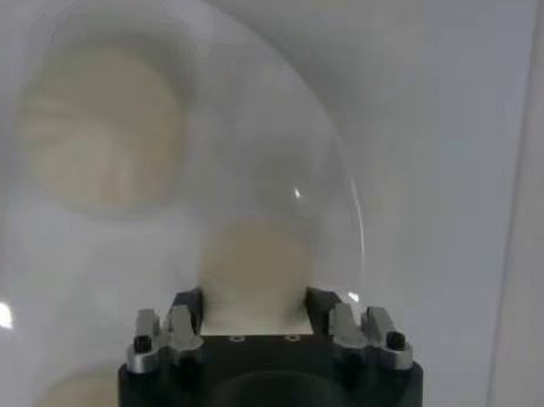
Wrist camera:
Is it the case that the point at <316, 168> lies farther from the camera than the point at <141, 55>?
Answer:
Yes
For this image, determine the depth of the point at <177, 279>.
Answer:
9.4 inches
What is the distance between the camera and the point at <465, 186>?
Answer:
11.6 inches
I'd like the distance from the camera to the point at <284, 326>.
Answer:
8.6 inches
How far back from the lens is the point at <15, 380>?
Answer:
7.5 inches
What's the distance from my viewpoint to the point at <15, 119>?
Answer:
7.2 inches
